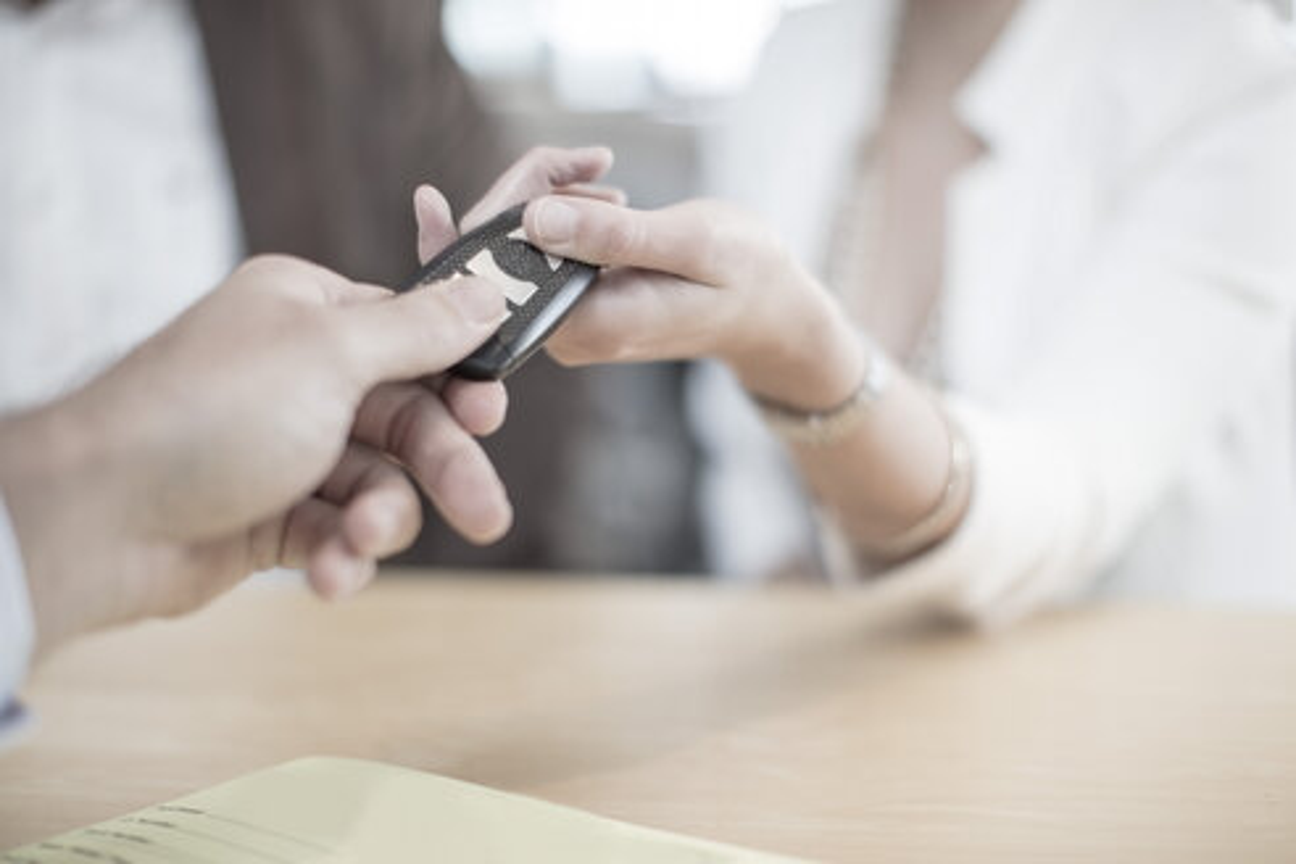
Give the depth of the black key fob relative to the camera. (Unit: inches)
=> about 22.9 inches
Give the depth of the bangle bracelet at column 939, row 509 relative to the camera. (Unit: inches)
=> about 30.9 inches
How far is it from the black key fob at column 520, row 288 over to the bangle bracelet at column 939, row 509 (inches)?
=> about 11.1 inches
